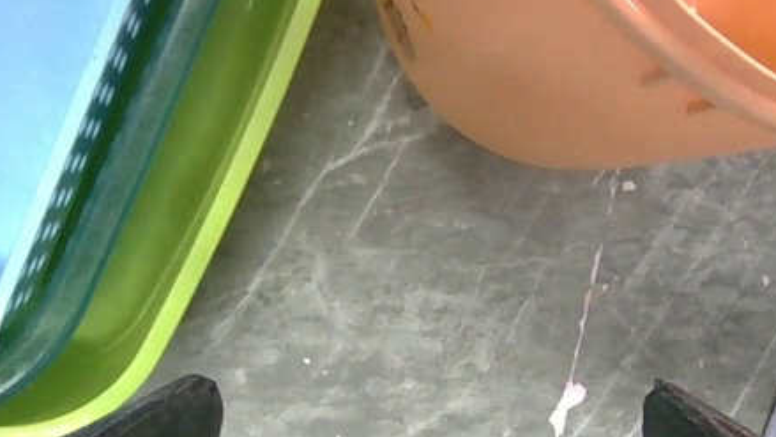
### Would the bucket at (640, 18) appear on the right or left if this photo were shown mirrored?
left

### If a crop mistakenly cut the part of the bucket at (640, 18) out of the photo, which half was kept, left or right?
left

